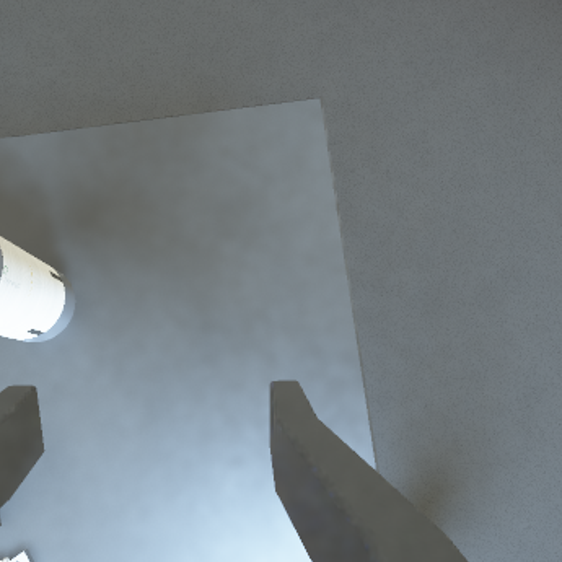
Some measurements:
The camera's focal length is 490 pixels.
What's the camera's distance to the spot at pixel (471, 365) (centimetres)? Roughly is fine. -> 106
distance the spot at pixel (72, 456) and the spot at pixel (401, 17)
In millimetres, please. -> 1324
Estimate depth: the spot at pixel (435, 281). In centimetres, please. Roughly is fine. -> 111
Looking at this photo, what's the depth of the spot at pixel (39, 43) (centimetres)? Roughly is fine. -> 126
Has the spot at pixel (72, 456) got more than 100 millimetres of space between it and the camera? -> Yes.
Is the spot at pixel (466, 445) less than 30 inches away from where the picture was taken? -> No.
